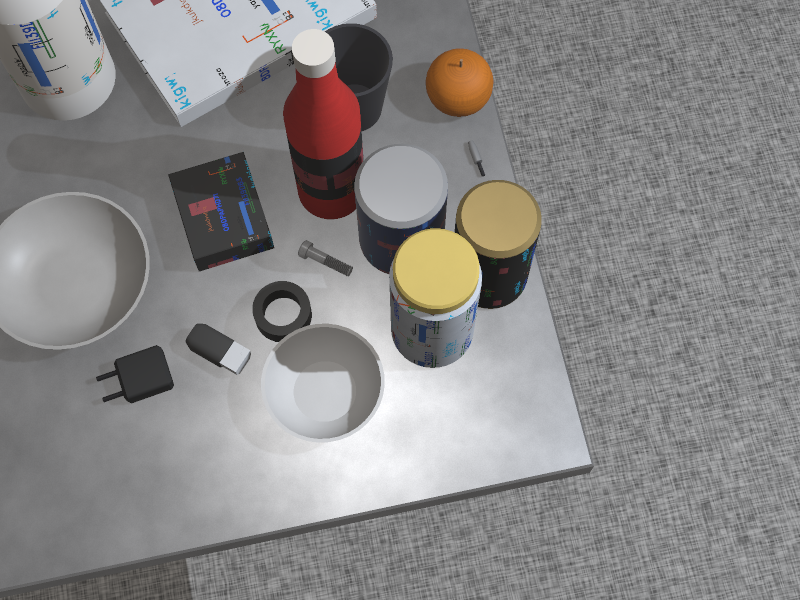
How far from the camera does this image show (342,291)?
1.045 metres

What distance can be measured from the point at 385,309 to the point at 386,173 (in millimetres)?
133

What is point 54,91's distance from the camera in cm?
105.6

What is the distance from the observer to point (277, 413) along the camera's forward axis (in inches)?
38.72

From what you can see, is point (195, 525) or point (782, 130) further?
point (782, 130)

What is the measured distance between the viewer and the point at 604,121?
179.4 centimetres

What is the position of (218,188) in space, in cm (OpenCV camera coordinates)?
(-15.6, -9.6, 104.8)

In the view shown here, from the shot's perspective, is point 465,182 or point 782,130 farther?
point 782,130

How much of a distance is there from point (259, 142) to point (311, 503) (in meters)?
0.331

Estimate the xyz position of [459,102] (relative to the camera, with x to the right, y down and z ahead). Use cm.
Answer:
(5.2, -17.2, 106.2)

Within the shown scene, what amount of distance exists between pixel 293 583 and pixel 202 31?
76.1 centimetres

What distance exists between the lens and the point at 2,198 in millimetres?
1077

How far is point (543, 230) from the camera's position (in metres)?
1.734

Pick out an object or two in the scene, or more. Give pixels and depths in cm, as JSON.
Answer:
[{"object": "bolt", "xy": [323, 258], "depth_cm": 104.2}]

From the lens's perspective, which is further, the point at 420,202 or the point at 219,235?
the point at 219,235

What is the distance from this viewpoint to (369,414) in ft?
3.205

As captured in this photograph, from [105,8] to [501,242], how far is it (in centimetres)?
45.6

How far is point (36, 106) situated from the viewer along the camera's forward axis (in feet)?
3.574
